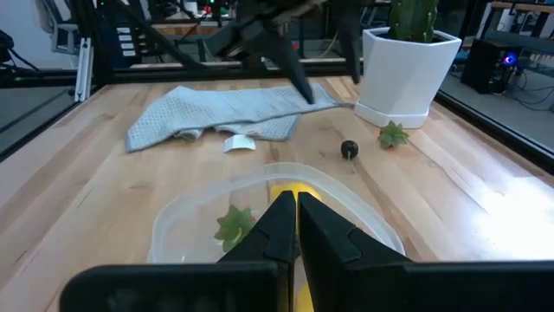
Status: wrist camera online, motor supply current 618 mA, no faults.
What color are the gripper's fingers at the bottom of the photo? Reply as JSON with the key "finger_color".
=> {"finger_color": "black"}
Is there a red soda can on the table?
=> No, there is no red soda can on the table.
What's the distance to the dark berry at (x=348, y=149) from the camera position (metres)? A rough figure will do.
=> roughly 0.39 m
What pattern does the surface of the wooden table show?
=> The table shows wood grain running in long planks or strips.
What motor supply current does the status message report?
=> The status message reports a motor supply current of 618 mA.
